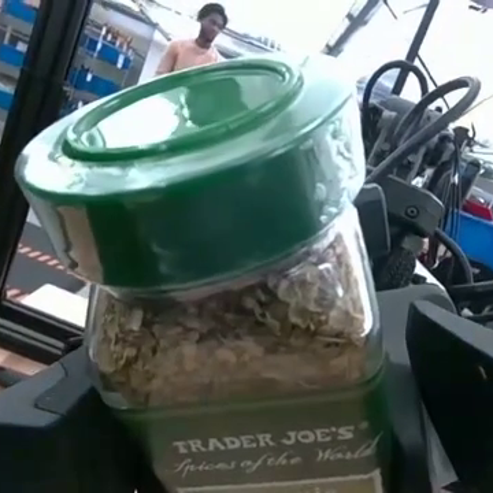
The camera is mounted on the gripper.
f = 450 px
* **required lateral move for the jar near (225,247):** Left.
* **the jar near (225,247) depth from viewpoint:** 5.8 cm.
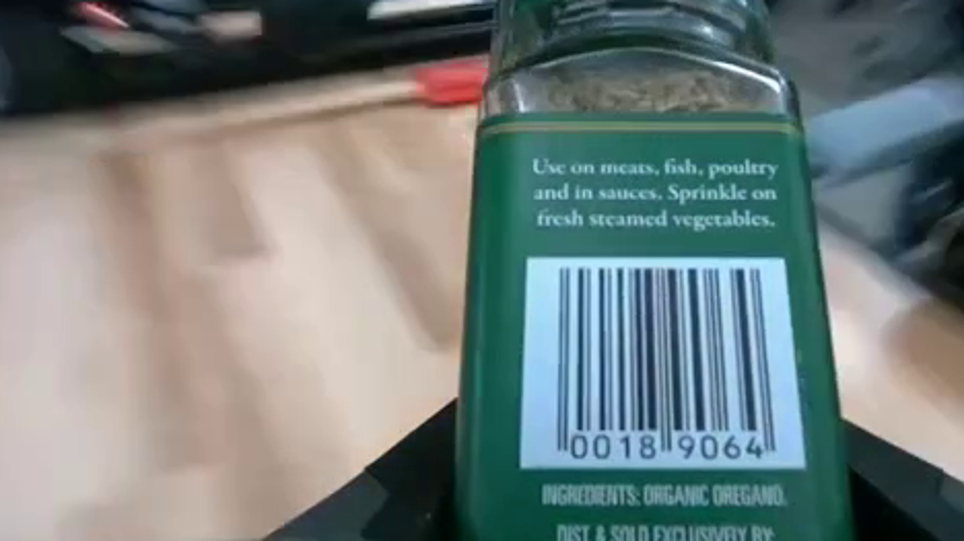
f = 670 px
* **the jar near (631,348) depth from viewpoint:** 7.2 cm.
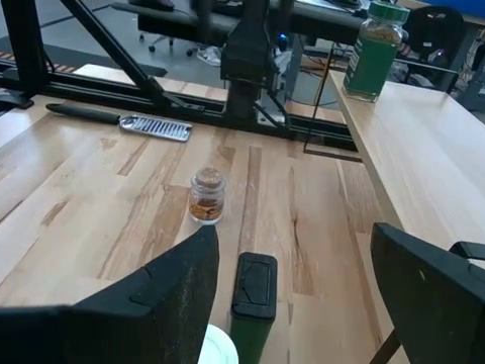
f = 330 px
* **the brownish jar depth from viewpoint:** 37.6 cm.
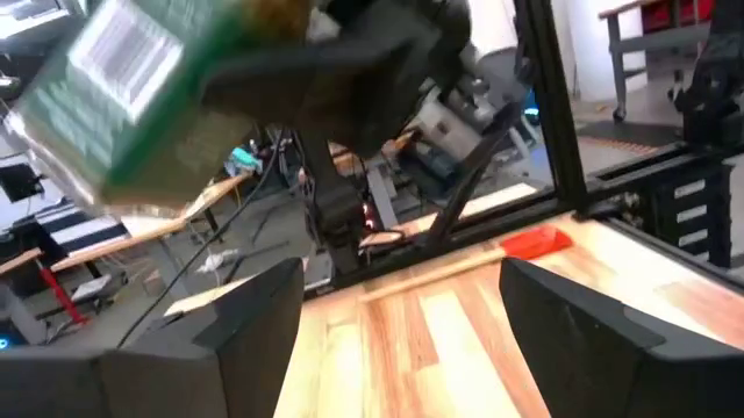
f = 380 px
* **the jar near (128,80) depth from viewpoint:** 10.1 cm.
